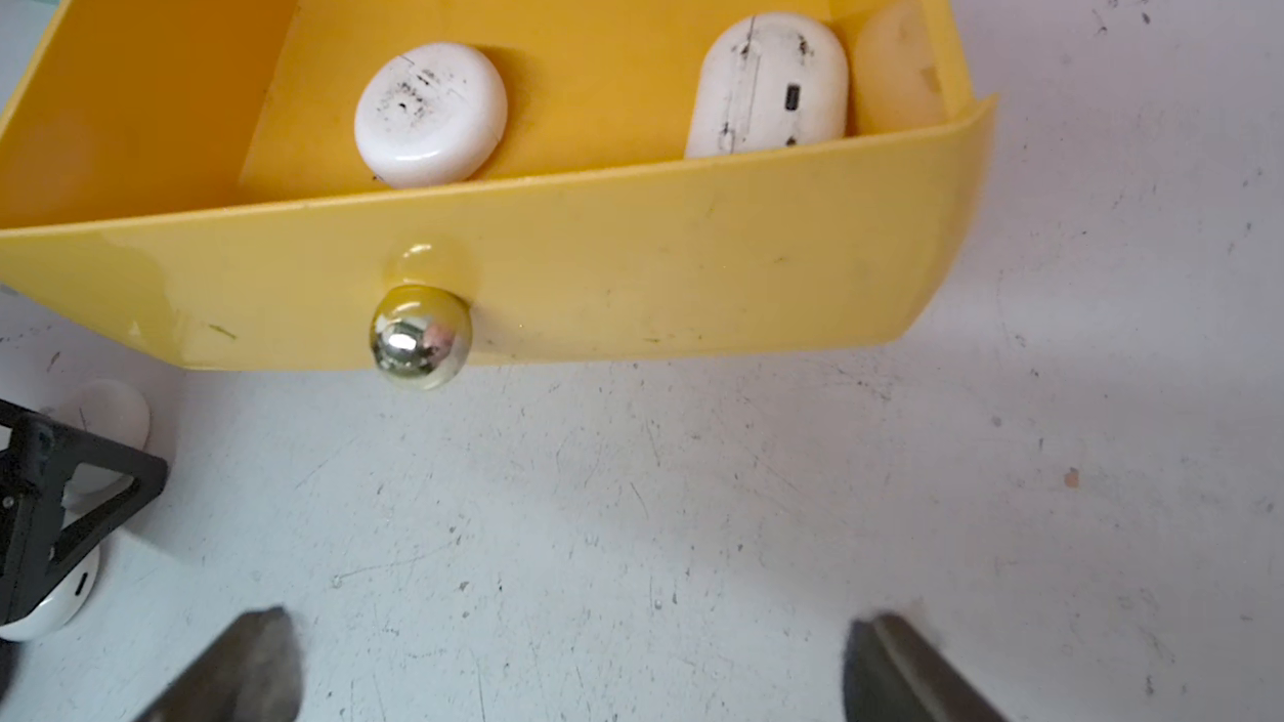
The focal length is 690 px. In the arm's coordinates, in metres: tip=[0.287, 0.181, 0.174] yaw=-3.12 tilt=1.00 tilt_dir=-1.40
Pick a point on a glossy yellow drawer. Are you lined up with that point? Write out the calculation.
Glossy yellow drawer: at (441, 275)
Going straight down, the gripper lands at: (696, 676)
Error right in the image ≈ -0.038 m
Error up in the image ≈ 0.070 m
Image right, in the arm's axes = (cos(yaw), sin(yaw)) = (cos(-3.12), sin(-3.12)) = (-1.000, -0.022)
Image up, in the arm's axes = (-sin(yaw), cos(yaw)) = (0.022, -1.000)
Move = error right × image right + error up × image up = -0.038 × (-1.000, -0.022) + 0.070 × (0.022, -1.000) = (0.040, -0.069) m
Target = tip + move = (0.287, 0.181) + (0.040, -0.069) = (0.327, 0.112) m
Distance to move = √(0.040² + (-0.069)²) = 0.080 m
Lined up (within 0.02 m)? 0.080 ≥ 0.02, so no
